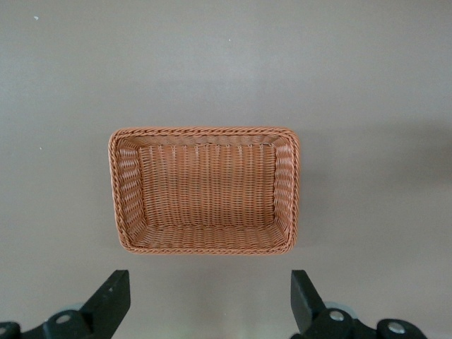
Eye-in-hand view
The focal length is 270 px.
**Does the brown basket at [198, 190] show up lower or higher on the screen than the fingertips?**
higher

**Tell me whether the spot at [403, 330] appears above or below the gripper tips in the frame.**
below

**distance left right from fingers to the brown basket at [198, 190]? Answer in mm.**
50 left

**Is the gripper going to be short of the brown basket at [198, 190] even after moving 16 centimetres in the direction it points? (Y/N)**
Y

